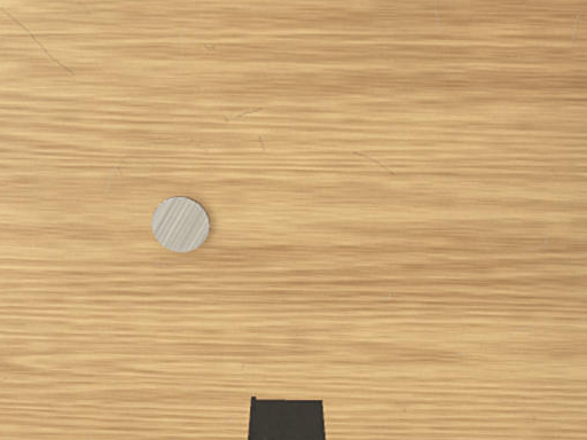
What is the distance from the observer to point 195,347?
337 millimetres

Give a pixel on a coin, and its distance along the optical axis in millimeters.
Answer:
(180,224), 317 millimeters

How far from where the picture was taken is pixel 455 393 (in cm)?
34.5

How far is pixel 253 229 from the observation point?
0.320 metres

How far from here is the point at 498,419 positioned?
35.0 cm

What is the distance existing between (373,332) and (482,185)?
83 mm

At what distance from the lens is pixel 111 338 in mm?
335

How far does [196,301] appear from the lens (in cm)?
33.0

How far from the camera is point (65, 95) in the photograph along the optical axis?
302 mm

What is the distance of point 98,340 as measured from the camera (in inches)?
13.21

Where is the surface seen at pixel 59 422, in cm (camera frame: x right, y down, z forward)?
(-11.4, 9.9, 34.8)

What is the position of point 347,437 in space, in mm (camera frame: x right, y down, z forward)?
(26, 106, 352)

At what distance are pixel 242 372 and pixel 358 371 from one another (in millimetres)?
54
